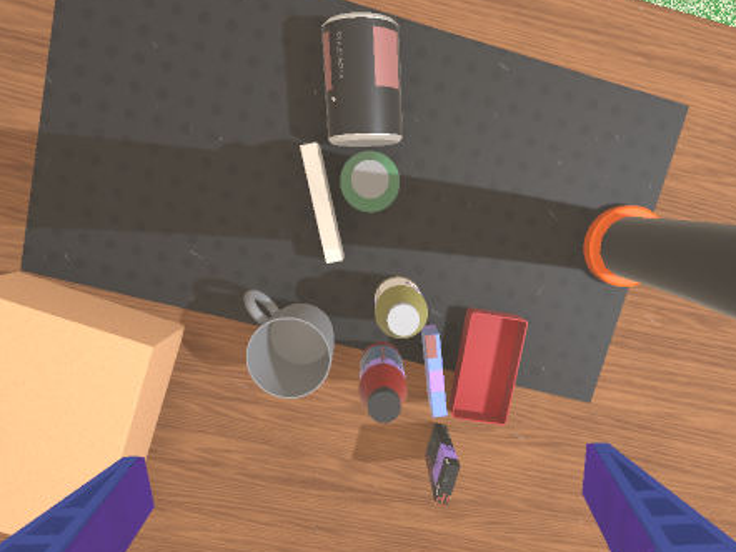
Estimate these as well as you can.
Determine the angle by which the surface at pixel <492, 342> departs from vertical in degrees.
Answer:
90 degrees.
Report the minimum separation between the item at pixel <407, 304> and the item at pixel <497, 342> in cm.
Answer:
5.4 centimetres.
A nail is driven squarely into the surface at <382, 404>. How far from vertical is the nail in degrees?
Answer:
1 degree.
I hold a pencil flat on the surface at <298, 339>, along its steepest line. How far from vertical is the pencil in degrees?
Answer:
90 degrees.
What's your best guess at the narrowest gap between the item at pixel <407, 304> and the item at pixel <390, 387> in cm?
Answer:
2.5 centimetres.
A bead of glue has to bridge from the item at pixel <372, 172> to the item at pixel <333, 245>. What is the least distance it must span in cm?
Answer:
1.7 centimetres.
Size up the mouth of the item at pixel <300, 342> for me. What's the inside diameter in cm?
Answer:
7.7 centimetres.
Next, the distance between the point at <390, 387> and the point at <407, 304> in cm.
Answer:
7.9 centimetres.
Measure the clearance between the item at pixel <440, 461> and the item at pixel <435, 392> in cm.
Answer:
2.6 centimetres.
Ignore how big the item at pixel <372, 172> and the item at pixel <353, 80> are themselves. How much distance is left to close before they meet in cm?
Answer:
1.4 centimetres.
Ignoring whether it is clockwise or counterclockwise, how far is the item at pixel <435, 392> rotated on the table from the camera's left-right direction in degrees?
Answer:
83 degrees.
